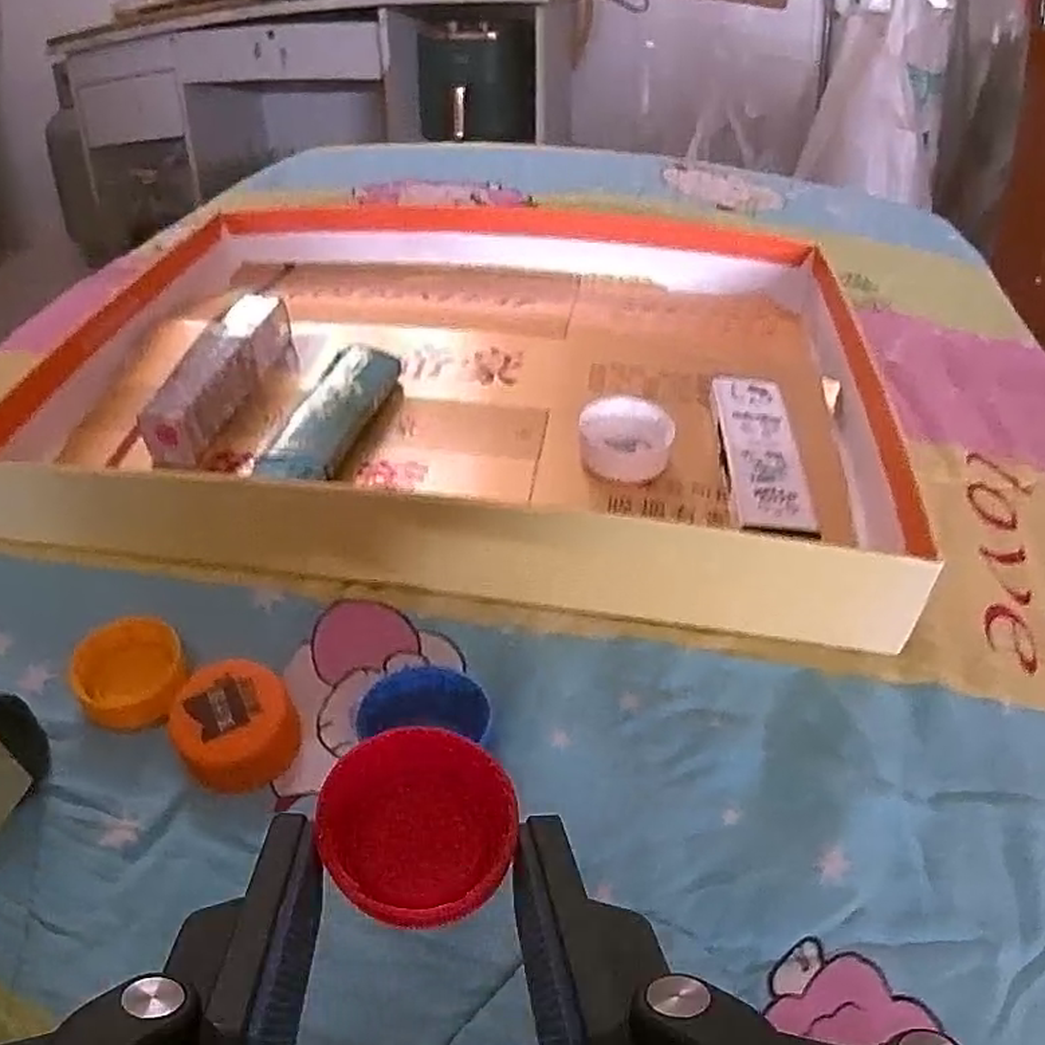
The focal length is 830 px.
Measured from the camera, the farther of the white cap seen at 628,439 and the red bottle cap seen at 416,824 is the white cap.
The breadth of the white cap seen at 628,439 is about three centimetres.
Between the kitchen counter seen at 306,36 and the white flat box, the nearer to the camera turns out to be the white flat box.
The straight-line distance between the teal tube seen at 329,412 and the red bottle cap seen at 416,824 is eighteen centimetres.
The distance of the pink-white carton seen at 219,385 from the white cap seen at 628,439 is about fourteen centimetres.
